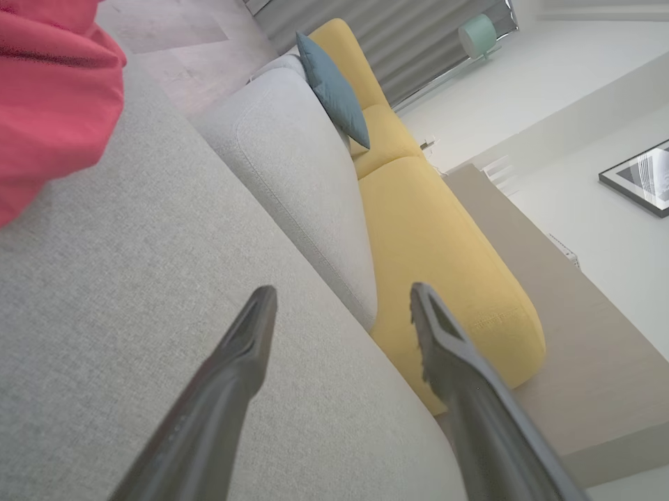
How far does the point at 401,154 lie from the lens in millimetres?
1706

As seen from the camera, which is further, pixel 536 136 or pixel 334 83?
pixel 536 136

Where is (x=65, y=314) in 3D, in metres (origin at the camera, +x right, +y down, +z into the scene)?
(-0.134, 0.032, 0.167)

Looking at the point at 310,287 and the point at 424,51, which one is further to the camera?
the point at 424,51

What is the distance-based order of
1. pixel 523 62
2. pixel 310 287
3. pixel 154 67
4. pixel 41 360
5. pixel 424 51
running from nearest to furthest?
pixel 41 360
pixel 310 287
pixel 154 67
pixel 523 62
pixel 424 51

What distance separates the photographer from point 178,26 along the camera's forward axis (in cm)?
147.0

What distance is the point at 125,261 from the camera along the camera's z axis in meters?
0.211

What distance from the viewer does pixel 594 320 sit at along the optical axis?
0.898m

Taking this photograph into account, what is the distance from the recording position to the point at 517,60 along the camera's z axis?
2647 mm

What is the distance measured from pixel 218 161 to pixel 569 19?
357.8cm

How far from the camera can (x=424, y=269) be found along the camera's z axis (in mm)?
946

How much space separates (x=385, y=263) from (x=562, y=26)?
3.024 metres

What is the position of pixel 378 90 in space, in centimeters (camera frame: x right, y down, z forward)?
(34.8, -127.5, 273.8)

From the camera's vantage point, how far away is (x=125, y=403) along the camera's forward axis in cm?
17.0

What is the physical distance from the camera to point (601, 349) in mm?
832

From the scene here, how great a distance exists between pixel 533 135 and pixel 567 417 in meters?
1.584

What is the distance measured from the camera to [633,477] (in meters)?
0.805

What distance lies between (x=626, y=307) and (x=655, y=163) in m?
0.822

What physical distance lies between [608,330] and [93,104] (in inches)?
44.33

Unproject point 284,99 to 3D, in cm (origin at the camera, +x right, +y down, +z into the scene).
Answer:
(-13.5, -41.3, 94.9)

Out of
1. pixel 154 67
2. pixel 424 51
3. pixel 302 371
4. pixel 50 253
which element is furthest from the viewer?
pixel 424 51

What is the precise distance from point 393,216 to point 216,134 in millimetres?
788

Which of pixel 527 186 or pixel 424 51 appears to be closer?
pixel 527 186
